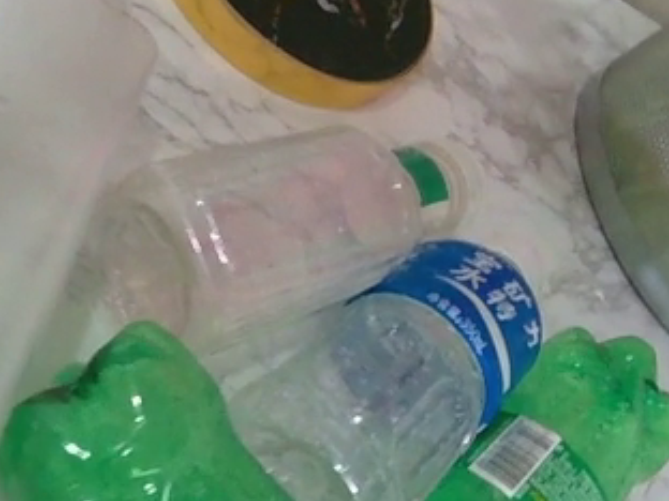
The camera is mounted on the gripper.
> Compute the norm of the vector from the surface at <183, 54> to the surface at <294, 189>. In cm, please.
about 10.2 cm
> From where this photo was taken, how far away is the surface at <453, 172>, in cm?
about 33.6 cm
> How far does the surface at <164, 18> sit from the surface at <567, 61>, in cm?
about 30.0 cm
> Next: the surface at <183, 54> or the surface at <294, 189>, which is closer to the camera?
the surface at <294, 189>
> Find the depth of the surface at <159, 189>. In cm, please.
about 24.1 cm
